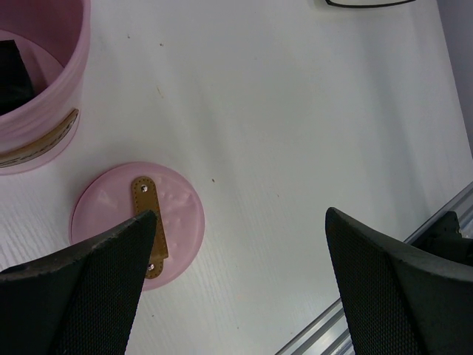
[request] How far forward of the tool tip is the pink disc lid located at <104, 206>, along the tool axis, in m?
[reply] About 0.044 m
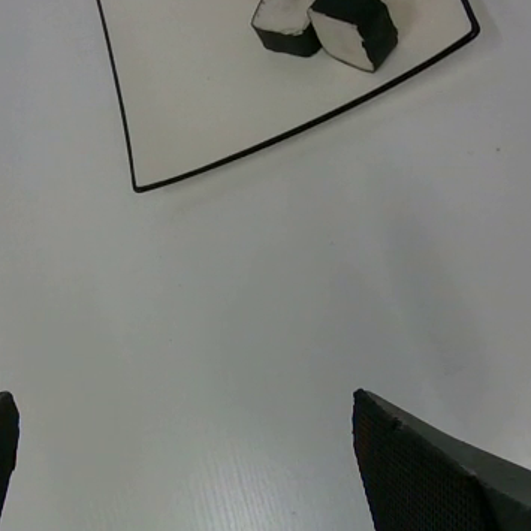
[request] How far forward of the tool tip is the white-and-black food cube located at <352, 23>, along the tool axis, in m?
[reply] About 0.230 m
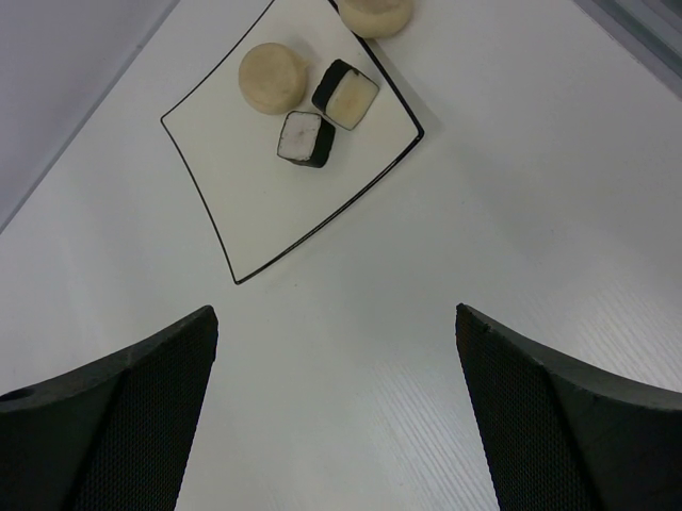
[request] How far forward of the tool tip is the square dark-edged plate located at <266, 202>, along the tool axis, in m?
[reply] About 0.215 m
